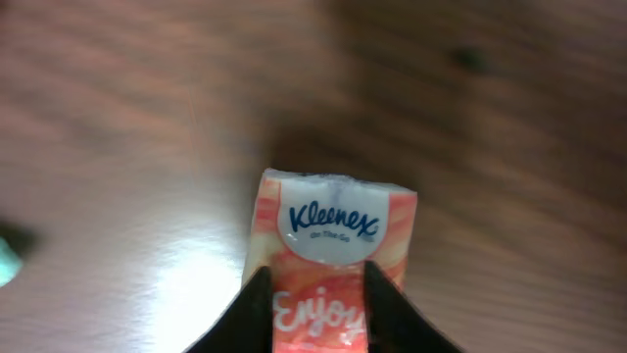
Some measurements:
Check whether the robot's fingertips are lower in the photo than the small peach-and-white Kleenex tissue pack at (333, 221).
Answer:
Yes.
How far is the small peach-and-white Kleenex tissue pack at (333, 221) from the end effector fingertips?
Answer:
About 2.6 centimeters straight-line.
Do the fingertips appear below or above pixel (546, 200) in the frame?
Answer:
In the frame, the fingertips are below pixel (546, 200).
